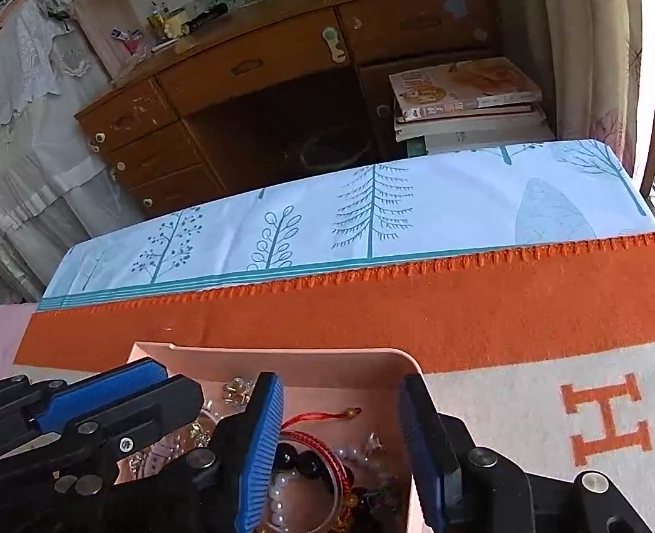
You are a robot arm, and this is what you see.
pixel (135, 171) depth from viewpoint (centimetres): 110.3
camera range to pixel (282, 221) (centimetres): 32.8
pixel (489, 488) observed depth (centimetres): 6.4
pixel (65, 239) depth from viewpoint (centimetres): 123.3
depth at pixel (604, 465) (centimetres): 13.2
pixel (55, 128) depth estimate (centimetres): 97.4
Euclidean distance pixel (135, 171) to pixel (55, 128) (centimetres): 34.5
